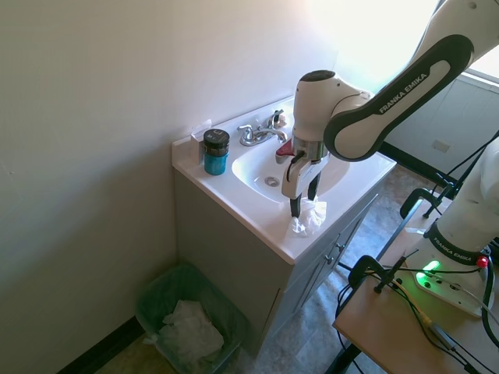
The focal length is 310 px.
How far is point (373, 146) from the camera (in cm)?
53.2
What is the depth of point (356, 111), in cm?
51.9
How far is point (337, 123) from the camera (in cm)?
53.6
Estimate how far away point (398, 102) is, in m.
0.49
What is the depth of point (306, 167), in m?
0.68
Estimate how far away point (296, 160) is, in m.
0.66
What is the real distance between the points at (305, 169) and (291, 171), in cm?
3.9
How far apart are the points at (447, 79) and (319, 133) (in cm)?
24.1
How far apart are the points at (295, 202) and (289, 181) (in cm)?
9.3
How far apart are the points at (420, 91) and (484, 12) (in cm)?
12.6
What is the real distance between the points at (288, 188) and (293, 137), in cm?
11.2
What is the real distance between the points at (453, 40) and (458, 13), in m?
0.05
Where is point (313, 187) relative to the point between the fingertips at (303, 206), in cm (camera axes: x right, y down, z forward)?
2.5, -5.2, 0.0
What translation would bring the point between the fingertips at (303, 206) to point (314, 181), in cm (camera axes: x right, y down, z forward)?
2.6, -6.6, -1.2
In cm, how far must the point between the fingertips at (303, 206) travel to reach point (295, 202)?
8.1
